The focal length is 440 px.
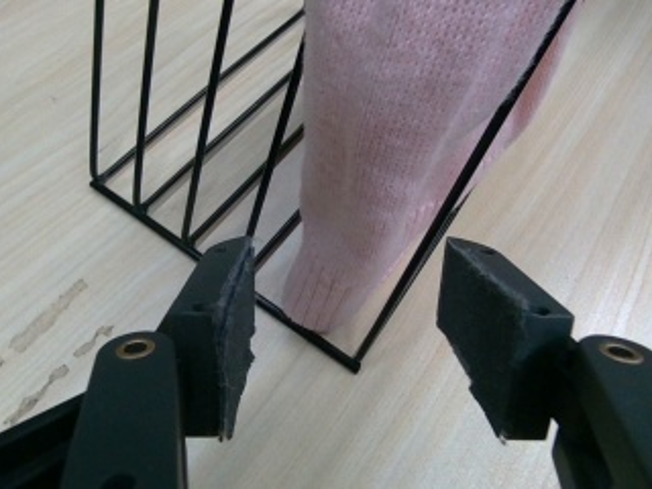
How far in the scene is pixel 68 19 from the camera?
0.961 ft

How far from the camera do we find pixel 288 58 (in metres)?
0.286

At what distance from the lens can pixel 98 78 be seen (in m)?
0.193

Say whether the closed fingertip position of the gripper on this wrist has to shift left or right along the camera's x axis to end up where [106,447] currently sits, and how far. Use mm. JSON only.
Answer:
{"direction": "left", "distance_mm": 31}

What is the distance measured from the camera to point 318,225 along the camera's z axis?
150 mm

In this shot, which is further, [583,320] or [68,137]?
[68,137]

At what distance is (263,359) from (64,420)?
131 mm

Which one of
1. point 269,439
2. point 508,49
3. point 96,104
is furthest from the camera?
point 96,104

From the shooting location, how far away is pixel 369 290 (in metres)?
0.166

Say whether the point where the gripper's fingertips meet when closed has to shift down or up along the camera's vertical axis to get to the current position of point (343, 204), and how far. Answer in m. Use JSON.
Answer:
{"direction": "up", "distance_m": 0.020}

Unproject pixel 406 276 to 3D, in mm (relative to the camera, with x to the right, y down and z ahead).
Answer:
(28, 11, 156)

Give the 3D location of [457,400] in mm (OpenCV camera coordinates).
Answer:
(55, 66, 189)

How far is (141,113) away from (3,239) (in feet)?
0.321

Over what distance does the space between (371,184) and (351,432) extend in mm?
108

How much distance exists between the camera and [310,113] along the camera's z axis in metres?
0.126

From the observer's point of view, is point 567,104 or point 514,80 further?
point 567,104

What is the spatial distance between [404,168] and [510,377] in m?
0.062

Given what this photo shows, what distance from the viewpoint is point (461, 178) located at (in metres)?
0.133

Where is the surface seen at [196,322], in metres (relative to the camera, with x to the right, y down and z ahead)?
(-0.021, 0.013, 0.072)

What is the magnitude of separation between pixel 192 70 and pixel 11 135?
110 millimetres

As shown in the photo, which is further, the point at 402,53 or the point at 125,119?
the point at 125,119

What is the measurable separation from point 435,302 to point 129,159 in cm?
17.7

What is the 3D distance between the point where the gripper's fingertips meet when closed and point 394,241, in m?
0.033

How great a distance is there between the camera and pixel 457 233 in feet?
0.751

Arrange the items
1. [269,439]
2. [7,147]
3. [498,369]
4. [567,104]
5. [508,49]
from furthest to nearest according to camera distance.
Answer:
[567,104]
[7,147]
[269,439]
[508,49]
[498,369]

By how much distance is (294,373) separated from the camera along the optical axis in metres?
0.189

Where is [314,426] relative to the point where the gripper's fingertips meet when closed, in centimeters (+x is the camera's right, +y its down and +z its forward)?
(-1.0, 6.7, 6.6)
